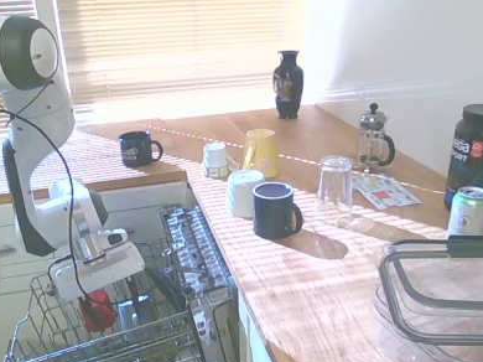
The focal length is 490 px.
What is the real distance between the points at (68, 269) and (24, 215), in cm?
21.0
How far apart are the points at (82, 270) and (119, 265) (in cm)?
8.2
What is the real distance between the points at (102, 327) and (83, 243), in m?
0.204
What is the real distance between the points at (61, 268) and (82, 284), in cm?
5.9
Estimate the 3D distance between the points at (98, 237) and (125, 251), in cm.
7.3
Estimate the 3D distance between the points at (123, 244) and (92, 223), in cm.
13.3
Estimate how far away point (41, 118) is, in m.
0.817
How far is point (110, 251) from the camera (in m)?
1.088
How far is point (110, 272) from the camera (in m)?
1.100
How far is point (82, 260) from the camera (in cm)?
108.7
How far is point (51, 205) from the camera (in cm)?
97.1
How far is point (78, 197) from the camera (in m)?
0.981
